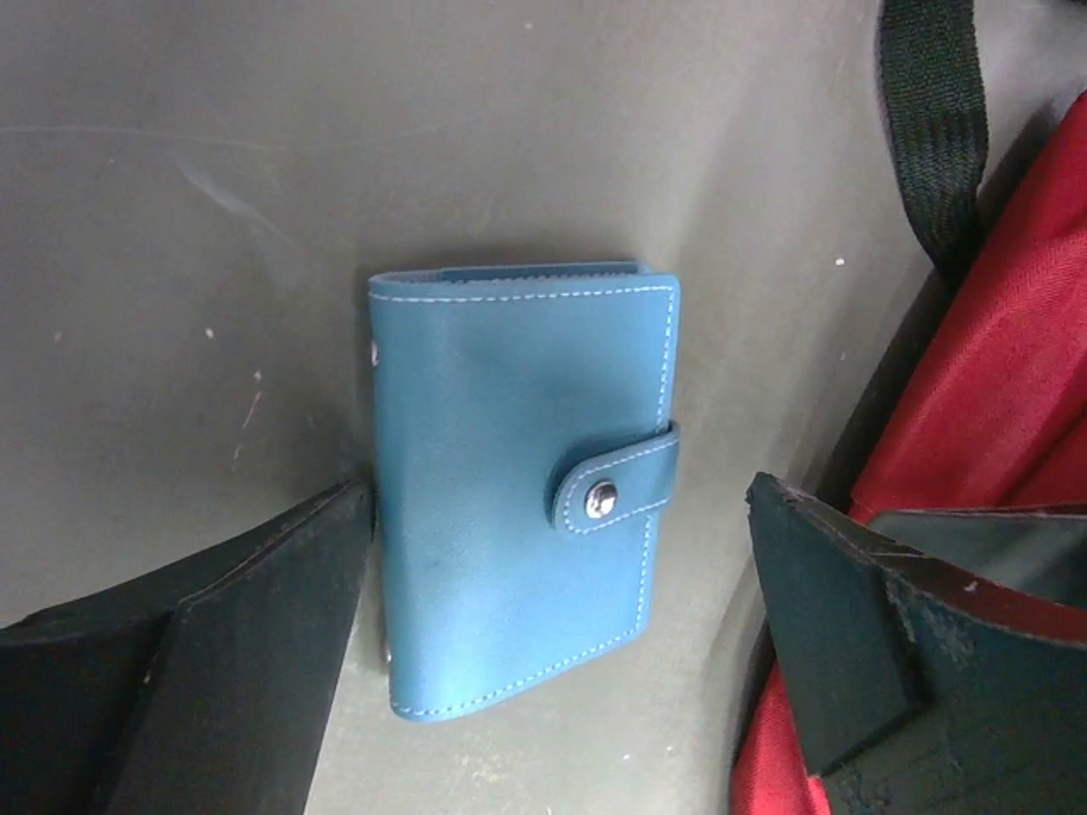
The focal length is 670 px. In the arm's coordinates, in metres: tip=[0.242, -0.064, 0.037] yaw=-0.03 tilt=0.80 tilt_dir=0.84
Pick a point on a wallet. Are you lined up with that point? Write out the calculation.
Wallet: pixel (518, 493)
Spot straight below the gripper: (553, 492)
Gap right in the picture ≈ -0.008 m
Gap up in the picture ≈ 0.000 m
Picture right, in the arm's axes = (cos(yaw), sin(yaw)) = (cos(-0.03), sin(-0.03)) = (1.000, -0.030)
Picture up, in the arm's axes = (-sin(yaw), cos(yaw)) = (0.030, 1.000)
Move = gap right × picture right + gap up × picture up = -0.008 × (1.000, -0.030) + 0.000 × (0.030, 1.000) = (-0.008, 0.000) m
Target = tip + move = (0.242, -0.064) + (-0.008, 0.000) = (0.234, -0.064) m
Length of the move = √((-0.008)² + 0.000²) = 0.008 m
Lined up (within 0.02 m)? 0.008 < 0.02, so yes
